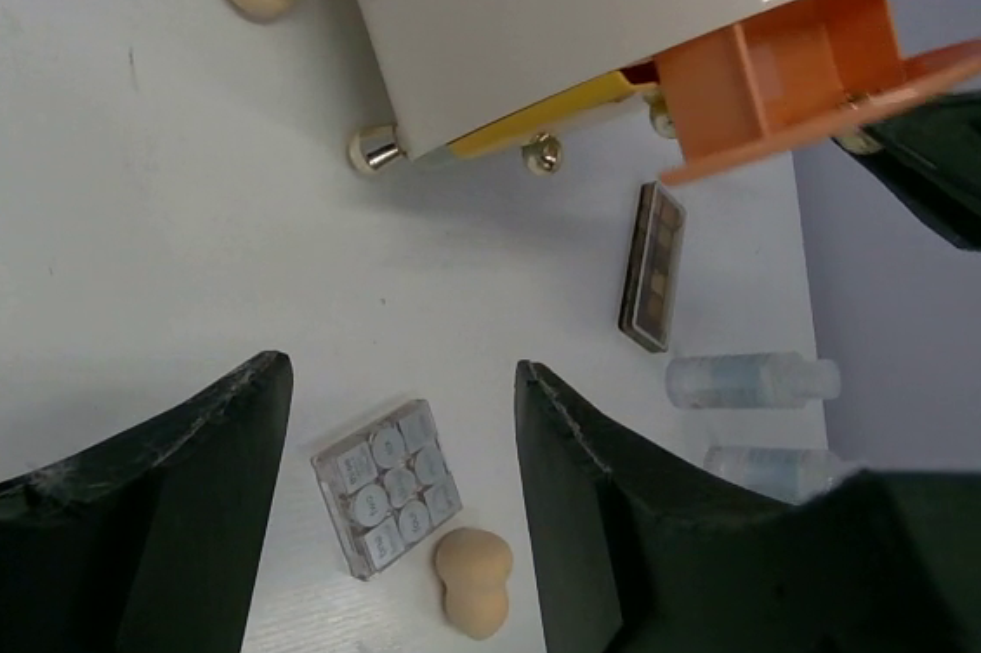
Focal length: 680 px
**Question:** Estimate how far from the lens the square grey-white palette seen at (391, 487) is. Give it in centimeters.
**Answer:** 33.9

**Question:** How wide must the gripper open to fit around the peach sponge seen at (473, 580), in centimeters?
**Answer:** 3.7

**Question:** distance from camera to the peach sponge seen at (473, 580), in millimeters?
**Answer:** 343

